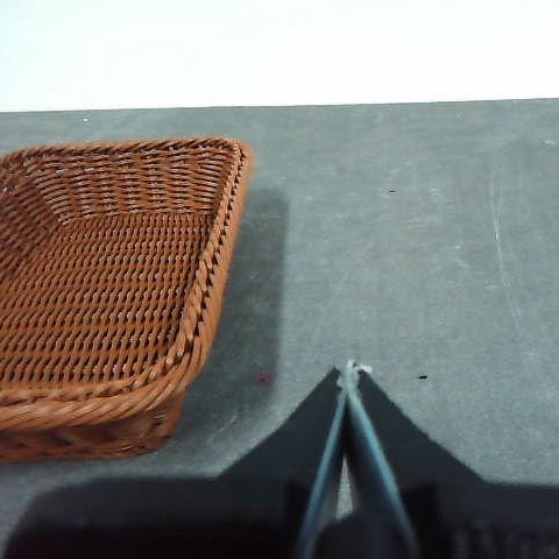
<question>Tell me the sideways offset of the wicker basket at (104, 241) relative to the end effector.
A: right by 182 millimeters
B: left by 182 millimeters</question>
<answer>B: left by 182 millimeters</answer>
<question>Distance the end effector must still advance to draw level with the wicker basket at (104, 241)?
A: 121 millimeters
B: 256 millimeters</question>
<answer>B: 256 millimeters</answer>
